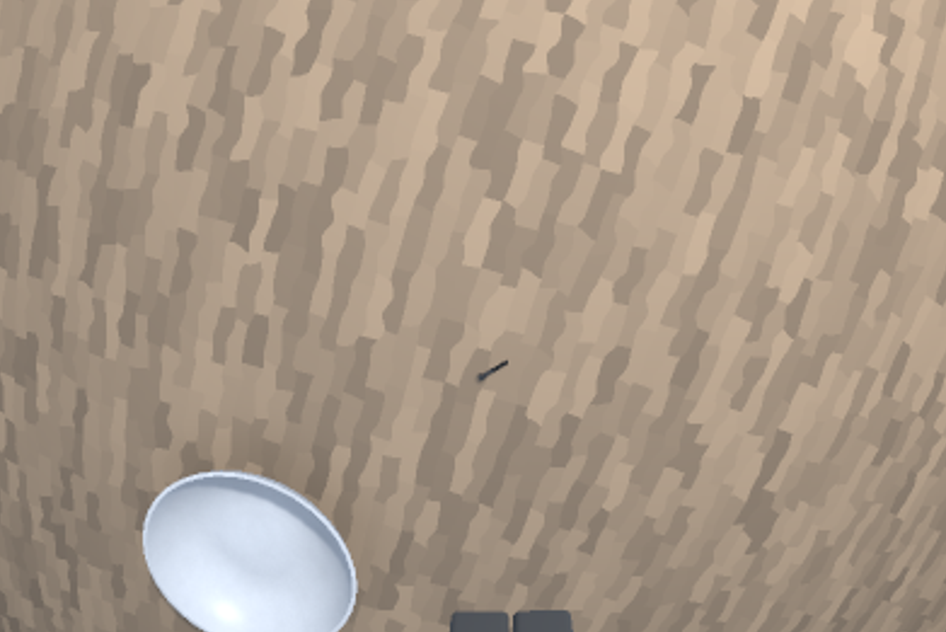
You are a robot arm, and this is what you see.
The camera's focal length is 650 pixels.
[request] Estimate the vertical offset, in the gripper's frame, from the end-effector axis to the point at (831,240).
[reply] 25 mm up
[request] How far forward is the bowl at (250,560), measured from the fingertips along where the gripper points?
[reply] 290 mm
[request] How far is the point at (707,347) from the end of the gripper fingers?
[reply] 334 mm
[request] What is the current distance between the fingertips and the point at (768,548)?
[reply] 428 mm
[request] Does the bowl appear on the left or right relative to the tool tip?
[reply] left
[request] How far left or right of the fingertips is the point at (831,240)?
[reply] 212 mm to the right
